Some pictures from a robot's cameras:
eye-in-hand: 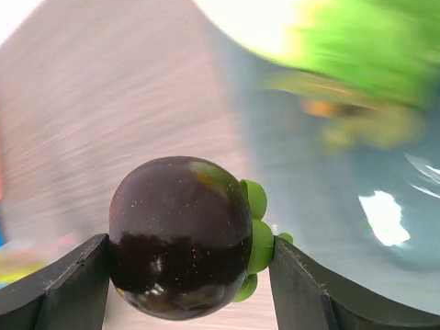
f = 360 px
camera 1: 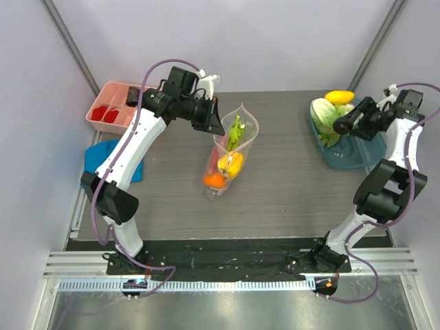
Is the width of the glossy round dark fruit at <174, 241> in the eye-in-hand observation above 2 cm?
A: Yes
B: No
A
